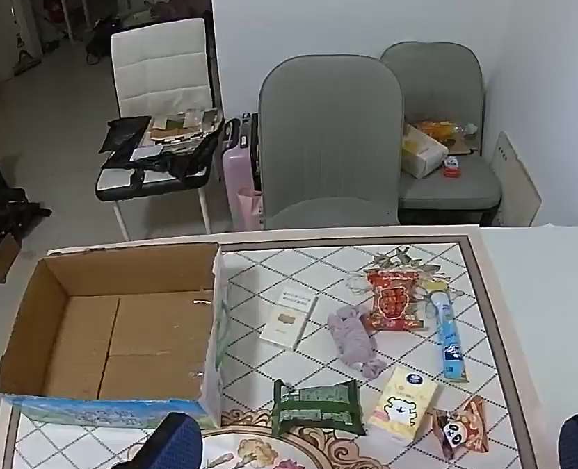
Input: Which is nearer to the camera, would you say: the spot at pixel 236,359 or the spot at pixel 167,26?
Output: the spot at pixel 236,359
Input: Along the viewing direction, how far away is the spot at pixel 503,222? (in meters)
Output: approximately 1.27 meters
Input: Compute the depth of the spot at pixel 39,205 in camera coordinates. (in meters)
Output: approximately 2.07 meters
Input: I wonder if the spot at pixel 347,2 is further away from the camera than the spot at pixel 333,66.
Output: yes
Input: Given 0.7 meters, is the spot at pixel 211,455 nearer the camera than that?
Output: yes
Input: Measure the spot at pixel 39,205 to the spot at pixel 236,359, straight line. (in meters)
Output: approximately 2.00 meters
